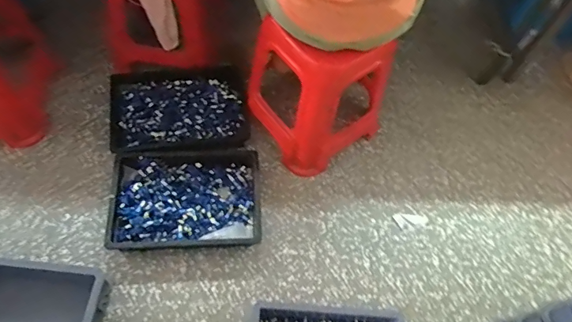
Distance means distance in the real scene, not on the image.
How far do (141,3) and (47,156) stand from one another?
22.58 inches

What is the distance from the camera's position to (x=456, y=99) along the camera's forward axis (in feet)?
5.616

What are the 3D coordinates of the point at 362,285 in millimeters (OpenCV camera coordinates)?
(228, 371, 1358)

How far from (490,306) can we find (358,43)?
86.6cm

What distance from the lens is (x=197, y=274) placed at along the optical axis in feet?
4.364

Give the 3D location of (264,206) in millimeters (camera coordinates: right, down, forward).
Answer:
(-68, 142, 1440)

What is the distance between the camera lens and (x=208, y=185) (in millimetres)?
1431

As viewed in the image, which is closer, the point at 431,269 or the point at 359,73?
the point at 359,73

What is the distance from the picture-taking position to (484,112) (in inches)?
66.54

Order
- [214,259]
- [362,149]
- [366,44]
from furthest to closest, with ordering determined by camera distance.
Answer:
[362,149] → [214,259] → [366,44]

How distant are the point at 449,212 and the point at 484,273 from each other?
0.698ft

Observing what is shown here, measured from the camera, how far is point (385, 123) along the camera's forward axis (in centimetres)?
164.3

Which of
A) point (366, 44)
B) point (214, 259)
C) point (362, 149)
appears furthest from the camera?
point (362, 149)

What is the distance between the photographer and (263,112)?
4.647ft

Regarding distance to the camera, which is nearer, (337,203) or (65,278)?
(65,278)

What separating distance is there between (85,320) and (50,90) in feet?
2.770

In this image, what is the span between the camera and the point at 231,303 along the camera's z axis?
1307mm

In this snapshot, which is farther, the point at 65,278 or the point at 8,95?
the point at 8,95

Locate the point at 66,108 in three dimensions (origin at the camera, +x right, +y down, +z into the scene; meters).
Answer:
(-0.754, -0.180, 1.583)

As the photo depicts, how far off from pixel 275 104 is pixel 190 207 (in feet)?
1.698

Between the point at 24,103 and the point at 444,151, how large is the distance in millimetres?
1503

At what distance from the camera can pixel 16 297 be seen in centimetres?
121.5

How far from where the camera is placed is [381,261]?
139.6cm
